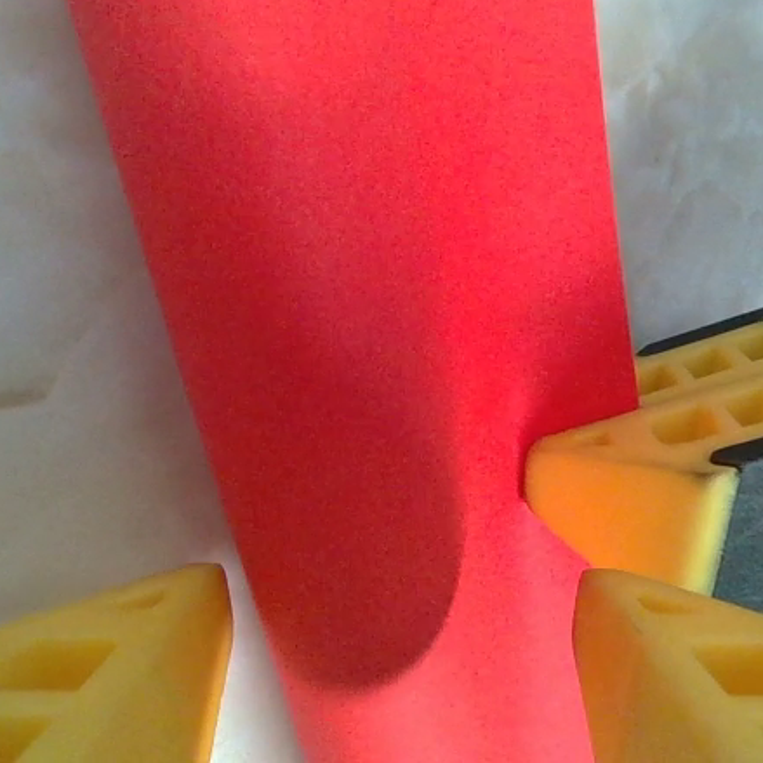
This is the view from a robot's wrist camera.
Depth to the paper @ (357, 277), please.
Around 100 mm
My fingers vs the paper: how far apart, left to right?
Left 7 mm
